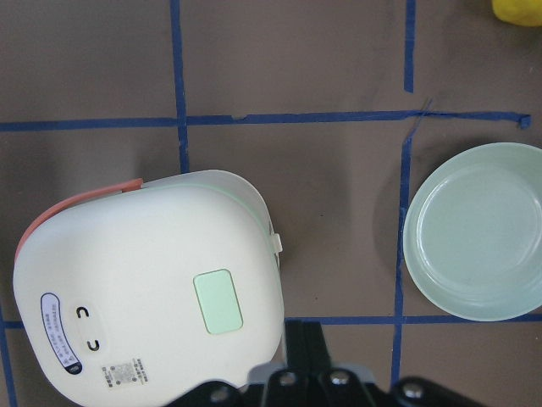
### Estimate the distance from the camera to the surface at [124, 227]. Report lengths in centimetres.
26.7

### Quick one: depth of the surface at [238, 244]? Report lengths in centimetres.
26.9

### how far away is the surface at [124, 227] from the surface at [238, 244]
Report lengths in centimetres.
7.8

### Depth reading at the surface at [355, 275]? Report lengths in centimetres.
46.1

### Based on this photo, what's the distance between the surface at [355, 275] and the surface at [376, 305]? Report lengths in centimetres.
4.6

